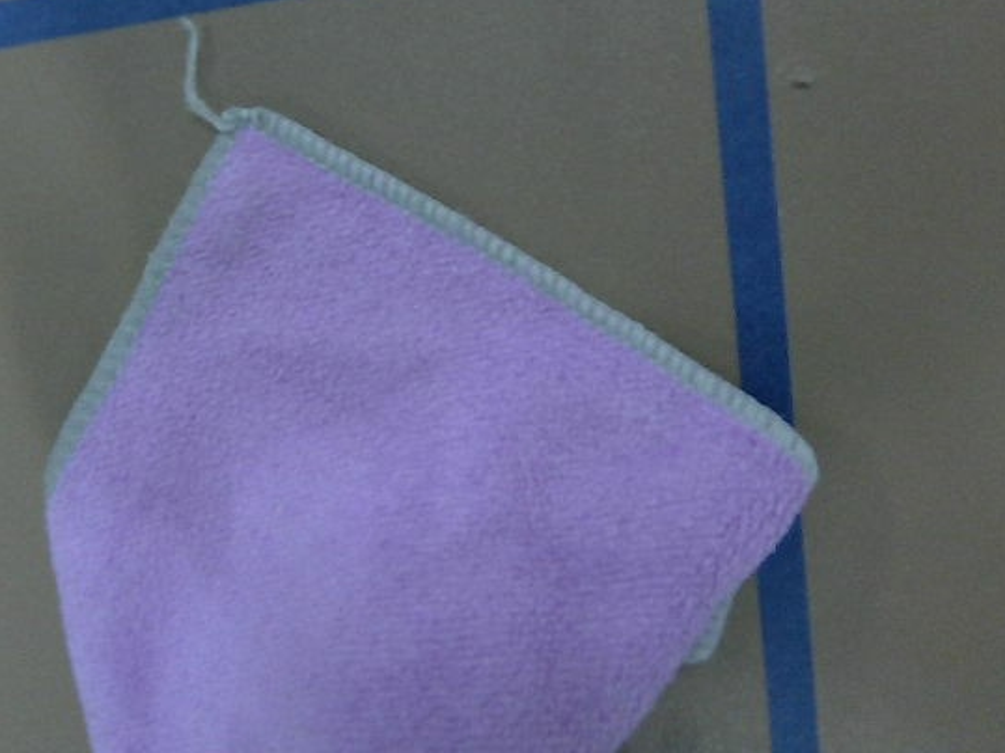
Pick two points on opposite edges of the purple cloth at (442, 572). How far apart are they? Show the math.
True size ≈ 13.6 cm
Edge pixels: (91, 381), (661, 691)
Apparent size = √((661 − 91)² + (691 − 381)²) = 649 px
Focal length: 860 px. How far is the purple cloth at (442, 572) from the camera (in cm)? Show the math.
Depth = focal length × true size ÷ apparent size = 860 × 13.6 ÷ 649 = 18.0 cm
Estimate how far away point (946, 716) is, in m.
0.186
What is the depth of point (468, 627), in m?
0.163
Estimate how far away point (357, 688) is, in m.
0.163
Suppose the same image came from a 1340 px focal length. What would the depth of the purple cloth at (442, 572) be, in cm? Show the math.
Depth = focal length × true size ÷ apparent size = 1340 × 13.6 ÷ 649 = 28.1 cm
